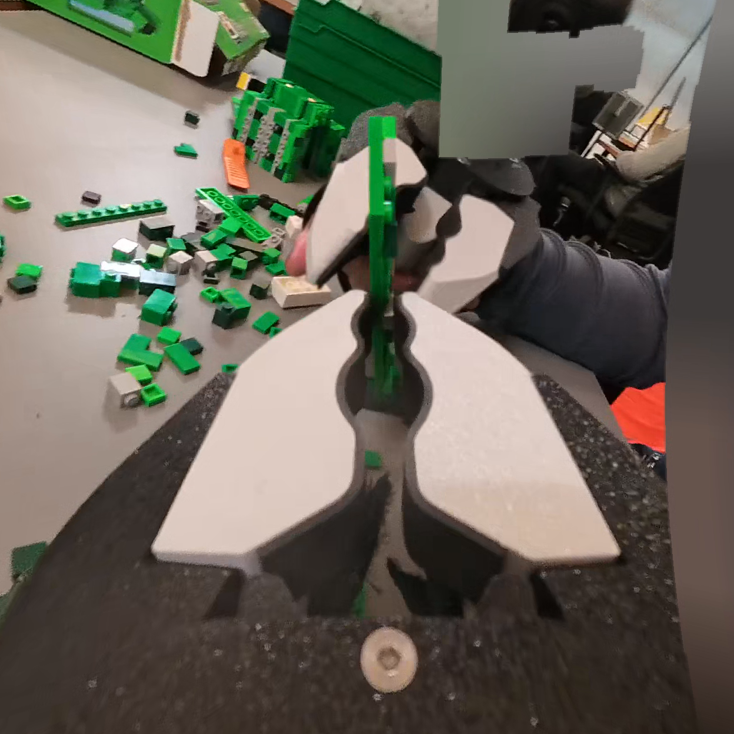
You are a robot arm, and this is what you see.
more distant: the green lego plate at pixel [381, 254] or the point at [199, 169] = point at [199, 169]
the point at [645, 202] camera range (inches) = 93
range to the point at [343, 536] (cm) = 7
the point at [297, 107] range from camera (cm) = 38
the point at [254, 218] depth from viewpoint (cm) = 33
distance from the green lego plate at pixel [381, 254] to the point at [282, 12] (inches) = 75
